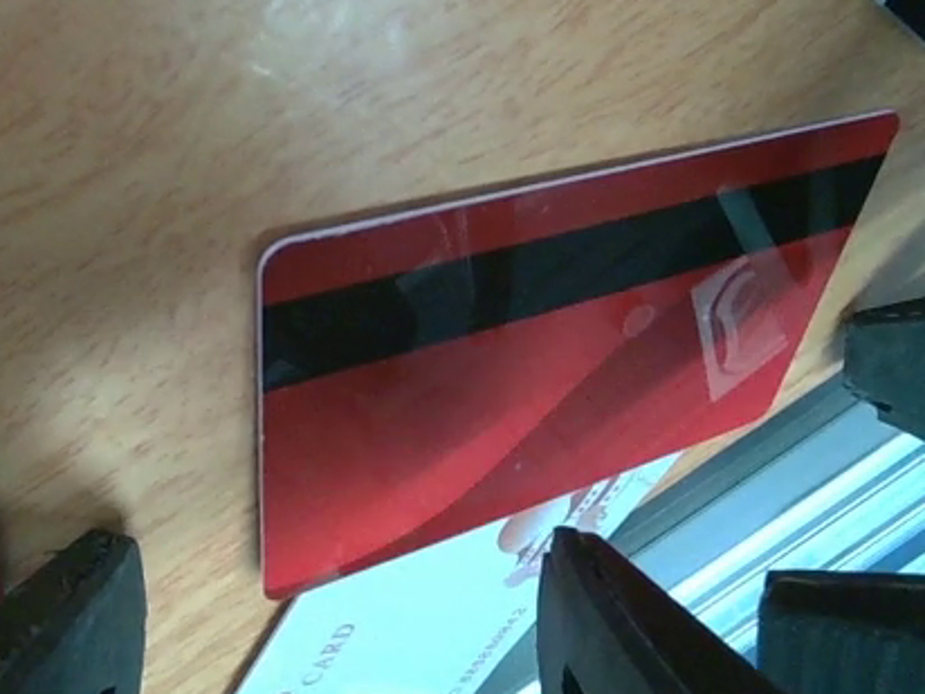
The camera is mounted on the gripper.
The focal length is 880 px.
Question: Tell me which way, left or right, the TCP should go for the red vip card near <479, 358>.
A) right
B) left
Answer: A

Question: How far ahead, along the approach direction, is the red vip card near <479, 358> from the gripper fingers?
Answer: 1.6 centimeters.

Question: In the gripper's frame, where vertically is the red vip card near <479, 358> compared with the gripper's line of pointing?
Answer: 1.8 centimeters up.

